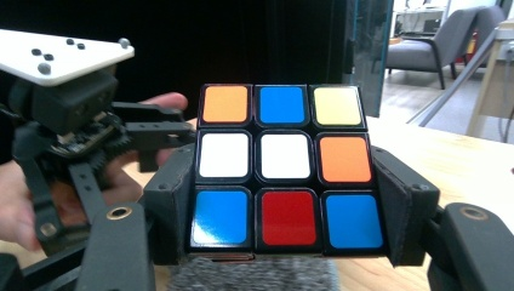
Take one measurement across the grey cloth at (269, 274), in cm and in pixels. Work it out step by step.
Real span: about 12.7 cm
Endpoints: (171, 274), (337, 274)
Span in the image = 337 - 171 = 166 px
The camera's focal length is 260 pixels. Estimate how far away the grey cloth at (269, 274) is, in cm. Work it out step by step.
Depth = focal length * real span / span in the image = 260 * 12.7 / 166 = 19.9 cm
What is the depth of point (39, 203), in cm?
13.6
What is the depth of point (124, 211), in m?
0.06
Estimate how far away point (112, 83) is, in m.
0.17
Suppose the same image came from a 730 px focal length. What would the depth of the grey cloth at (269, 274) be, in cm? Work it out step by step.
Depth = focal length * real span / span in the image = 730 * 12.7 / 166 = 55.8 cm
